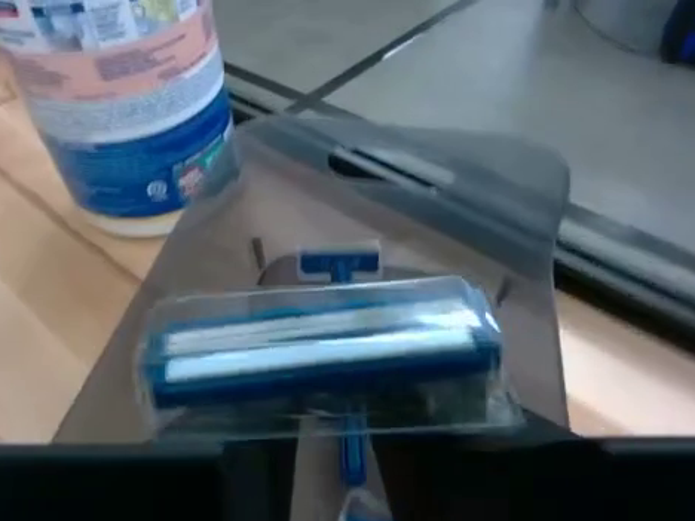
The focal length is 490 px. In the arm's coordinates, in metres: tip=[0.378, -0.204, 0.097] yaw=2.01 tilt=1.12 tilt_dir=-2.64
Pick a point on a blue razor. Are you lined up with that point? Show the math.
Blue razor: pixel (324, 352)
Going straight down, the gripper lands at: (350, 499)
Offset right in the image ≈ -0.002 m
Offset up in the image ≈ -0.033 m, ignoring height (the point only appears above the landing spot because of the viewpoint)
Image right, in the arm's axes = (cos(yaw), sin(yaw)) = (cos(2.01), sin(2.01)) = (-0.425, 0.905)
Image up, in the arm's axes = (-sin(yaw), cos(yaw)) = (-0.905, -0.425)
Move = offset right × image right + offset up × image up = -0.002 × (-0.425, 0.905) + (-0.033) × (-0.905, -0.425) = (0.031, 0.012) m
New position = tip + move = (0.378, -0.204) + (0.031, 0.012) = (0.409, -0.192) m
Distance to move = √(0.031² + 0.012²) = 0.033 m
Lined up (within 0.02 m)? 0.033 ≥ 0.02, so no
